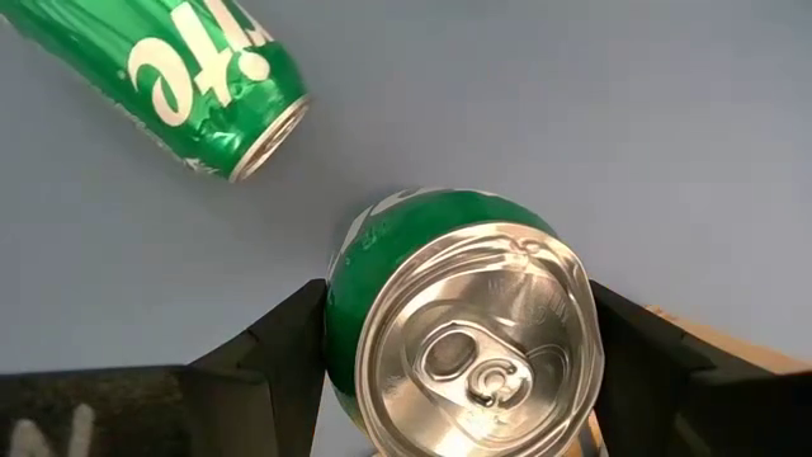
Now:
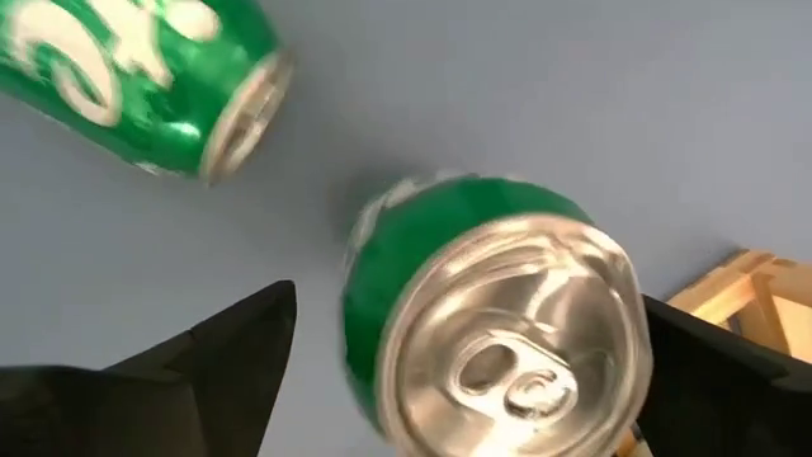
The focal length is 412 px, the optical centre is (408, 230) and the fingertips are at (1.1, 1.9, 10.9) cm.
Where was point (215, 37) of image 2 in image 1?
[264, 78]
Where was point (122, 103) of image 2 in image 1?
[189, 111]
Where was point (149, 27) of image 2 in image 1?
[223, 65]
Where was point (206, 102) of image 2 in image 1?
[249, 124]
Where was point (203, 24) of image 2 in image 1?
[259, 69]
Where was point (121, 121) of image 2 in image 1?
[185, 123]
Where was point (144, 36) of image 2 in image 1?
[218, 70]
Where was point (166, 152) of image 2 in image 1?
[209, 153]
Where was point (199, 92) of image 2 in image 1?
[247, 115]
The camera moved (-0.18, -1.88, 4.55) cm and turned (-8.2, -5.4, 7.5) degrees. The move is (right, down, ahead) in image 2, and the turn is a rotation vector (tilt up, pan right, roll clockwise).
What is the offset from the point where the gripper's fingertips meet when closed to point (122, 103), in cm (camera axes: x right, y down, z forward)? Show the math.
Same point in image 1: (189, 111)
Lens distortion: small
Without the rotation = (189, 111) rotated by (8.2, 5.4, -7.5) degrees = (210, 79)
Shift in x = 210 - 122 = 88 px
Pixels from centre = 210 - 408 = -198 px
Depth = (focal length * move right - pixels from centre * move ahead) / shift = (412 * (-0.18) - (-198) * 4.55) / 88 = (-74.16 - (-900.9)) / 88 = 826.74 / 88 = 9.4 cm
Right of the camera = (x - centre x) * depth / focal length = (122 - 408) * 9.4 / 412 = -6.5 cm
Down from the camera = (y - centre y) * depth / focal length = (103 - 230) * 9.4 / 412 = -2.9 cm
Offset = (right, down, depth) - fingertips = (-6.5, -2.9, 9.4) - (1.1, 1.9, 10.9) = (-7.6, -4.8, -1.5) cm
Between the fingers? no
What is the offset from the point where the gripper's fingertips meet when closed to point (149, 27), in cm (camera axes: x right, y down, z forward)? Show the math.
Same point in image 1: (223, 65)
Lens distortion: small
Without the rotation = (223, 65) rotated by (8.2, 5.4, -7.5) degrees = (234, 25)
Shift in x = 234 - 149 = 85 px
Pixels from centre = 234 - 408 = -174 px
Depth = (focal length * move right - pixels from centre * move ahead) / shift = (412 * (-0.18) - (-174) * 4.55) / 85 = (-74.16 - (-791.7)) / 85 = 717.54 / 85 = 8.4 cm
Right of the camera = (x - centre x) * depth / focal length = (149 - 408) * 8.4 / 412 = -5.3 cm
Down from the camera = (y - centre y) * depth / focal length = (27 - 230) * 8.4 / 412 = -4.1 cm
Offset = (right, down, depth) - fingertips = (-5.3, -4.1, 8.4) - (1.1, 1.9, 10.9) = (-6.4, -6.0, -2.5) cm
Between the fingers? no
